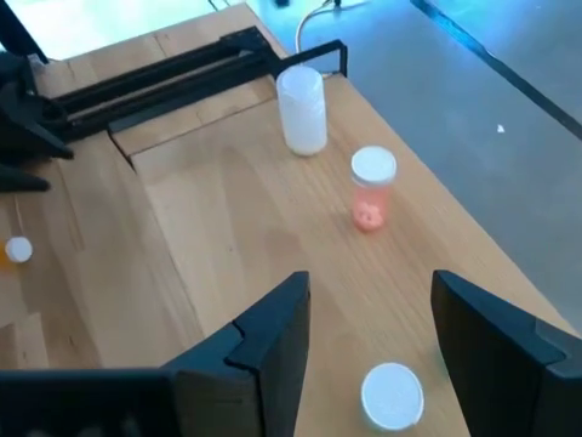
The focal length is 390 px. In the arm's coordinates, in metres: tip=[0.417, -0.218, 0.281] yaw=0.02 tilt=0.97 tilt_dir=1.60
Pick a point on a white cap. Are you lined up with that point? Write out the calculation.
White cap: at (393, 393)
Spot straight below the gripper: (363, 390)
Offset right in the picture ≈ 0.011 m
Offset up in the picture ≈ -0.014 m
Picture right, in the arm's axes = (cos(yaw), sin(yaw)) = (cos(0.02), sin(0.02)) = (1.000, 0.020)
Picture up, in the arm's axes = (-sin(yaw), cos(yaw)) = (-0.020, 1.000)
Move = offset right × picture right + offset up × picture up = 0.011 × (1.000, 0.020) + (-0.014) × (-0.020, 1.000) = (0.011, -0.014) m
Target = tip + move = (0.417, -0.218) + (0.011, -0.014) = (0.428, -0.232) m
Length of the move = √(0.011² + (-0.014)²) = 0.018 m
Lined up (within 0.02 m)? 0.018 < 0.02, so yes
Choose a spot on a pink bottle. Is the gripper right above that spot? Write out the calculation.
Pink bottle: at (374, 163)
Spot straight below the gripper: (363, 390)
Offset right in the picture ≈ 0.008 m
Offset up in the picture ≈ 0.111 m
Picture right, in the arm's axes = (cos(yaw), sin(yaw)) = (cos(0.02), sin(0.02)) = (1.000, 0.020)
Picture up, in the arm's axes = (-sin(yaw), cos(yaw)) = (-0.020, 1.000)
Move = offset right × picture right + offset up × picture up = 0.008 × (1.000, 0.020) + 0.111 × (-0.020, 1.000) = (0.006, 0.111) m
Target = tip + move = (0.417, -0.218) + (0.006, 0.111) = (0.423, -0.107) m
Length of the move = √(0.006² + 0.111²) = 0.111 m
Lined up (within 0.02 m)? 0.111 ≥ 0.02, so no
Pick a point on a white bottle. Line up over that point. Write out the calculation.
White bottle: at (301, 80)
Spot straight below the gripper: (363, 390)
Offset right in the picture ≈ -0.038 m
Offset up in the picture ≈ 0.183 m
Picture right, in the arm's axes = (cos(yaw), sin(yaw)) = (cos(0.02), sin(0.02)) = (1.000, 0.020)
Picture up, in the arm's axes = (-sin(yaw), cos(yaw)) = (-0.020, 1.000)
Move = offset right × picture right + offset up × picture up = -0.038 × (1.000, 0.020) + 0.183 × (-0.020, 1.000) = (-0.042, 0.182) m
Target = tip + move = (0.417, -0.218) + (-0.042, 0.182) = (0.375, -0.036) m
Length of the move = √((-0.042)² + 0.182²) = 0.187 m
Lined up before moving (within 0.02 m)? 0.187 ≥ 0.02, so no
